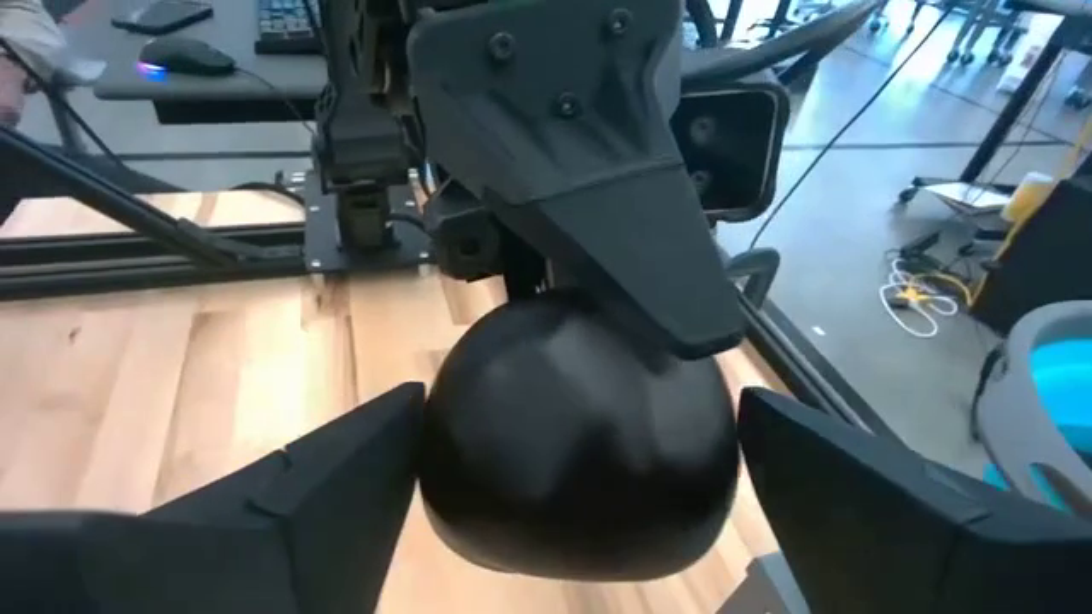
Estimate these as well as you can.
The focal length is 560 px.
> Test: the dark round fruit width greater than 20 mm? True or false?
True.
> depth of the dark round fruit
90 mm.
